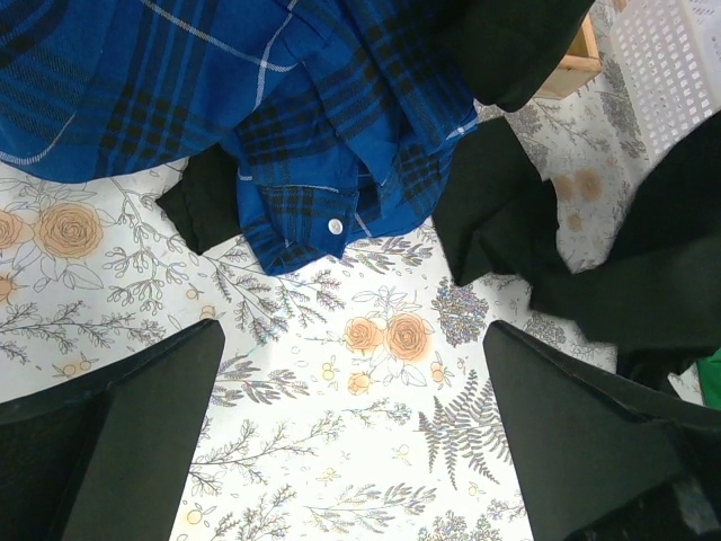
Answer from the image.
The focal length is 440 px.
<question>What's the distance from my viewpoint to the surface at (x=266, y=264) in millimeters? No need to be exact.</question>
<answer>Approximately 331 millimetres.</answer>
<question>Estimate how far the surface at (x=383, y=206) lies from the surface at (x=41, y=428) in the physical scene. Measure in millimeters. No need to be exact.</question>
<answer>Around 265 millimetres.</answer>
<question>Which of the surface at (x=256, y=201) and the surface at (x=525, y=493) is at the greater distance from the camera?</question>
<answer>The surface at (x=256, y=201), by depth.</answer>
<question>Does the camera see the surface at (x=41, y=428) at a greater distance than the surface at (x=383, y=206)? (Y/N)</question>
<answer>N.</answer>
